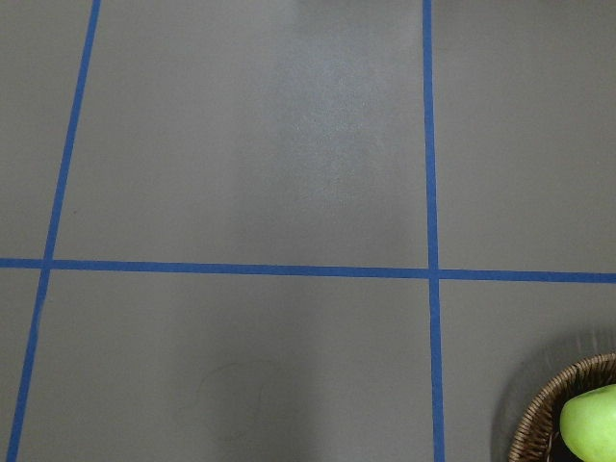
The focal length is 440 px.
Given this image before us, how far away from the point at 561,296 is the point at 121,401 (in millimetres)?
443

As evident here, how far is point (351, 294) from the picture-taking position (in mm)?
447

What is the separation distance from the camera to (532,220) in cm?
45.8

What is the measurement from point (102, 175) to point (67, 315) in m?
0.152

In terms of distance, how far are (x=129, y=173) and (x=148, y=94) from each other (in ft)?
0.318

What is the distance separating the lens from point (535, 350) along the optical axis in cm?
42.7

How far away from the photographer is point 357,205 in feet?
1.536

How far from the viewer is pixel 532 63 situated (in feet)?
1.640

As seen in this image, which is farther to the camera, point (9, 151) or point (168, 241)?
point (9, 151)

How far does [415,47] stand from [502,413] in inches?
15.65

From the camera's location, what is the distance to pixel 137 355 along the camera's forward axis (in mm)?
439

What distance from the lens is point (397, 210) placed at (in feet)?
1.528

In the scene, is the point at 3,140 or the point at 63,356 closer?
the point at 63,356

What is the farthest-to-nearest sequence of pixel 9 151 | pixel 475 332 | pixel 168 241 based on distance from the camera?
pixel 9 151
pixel 168 241
pixel 475 332

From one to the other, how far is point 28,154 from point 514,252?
0.536 metres

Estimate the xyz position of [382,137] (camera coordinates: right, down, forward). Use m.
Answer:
(0.081, -0.101, 0.486)

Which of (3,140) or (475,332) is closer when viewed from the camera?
(475,332)

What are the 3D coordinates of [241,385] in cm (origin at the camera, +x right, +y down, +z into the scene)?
(-6.5, 15.1, 43.0)

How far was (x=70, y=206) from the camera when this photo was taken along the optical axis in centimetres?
47.9

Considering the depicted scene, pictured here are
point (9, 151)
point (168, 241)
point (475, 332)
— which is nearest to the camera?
point (475, 332)

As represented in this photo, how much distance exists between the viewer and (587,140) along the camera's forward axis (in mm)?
476

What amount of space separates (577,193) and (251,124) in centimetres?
35.5

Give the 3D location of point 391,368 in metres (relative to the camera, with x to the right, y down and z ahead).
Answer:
(0.080, 0.134, 0.429)
